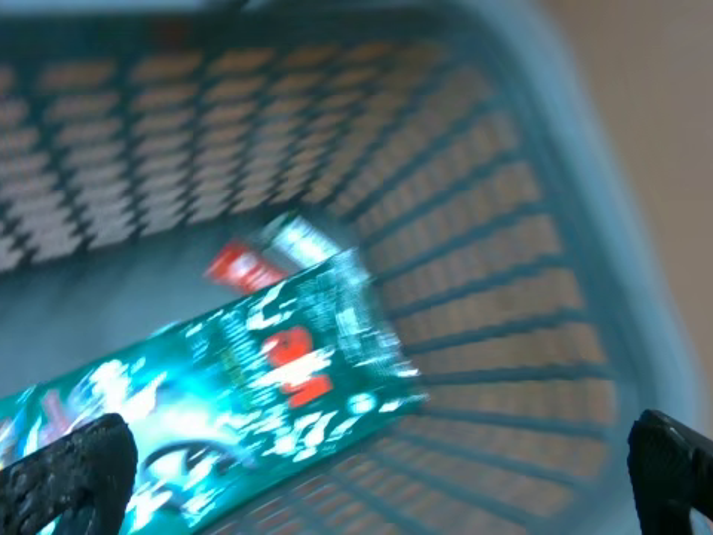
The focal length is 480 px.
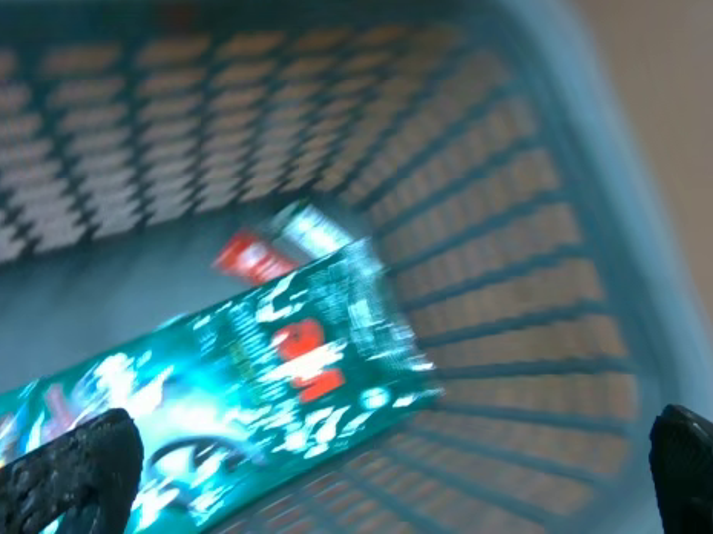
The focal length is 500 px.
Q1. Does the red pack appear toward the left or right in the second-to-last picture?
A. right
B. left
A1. B.

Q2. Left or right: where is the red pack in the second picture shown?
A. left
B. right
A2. A.

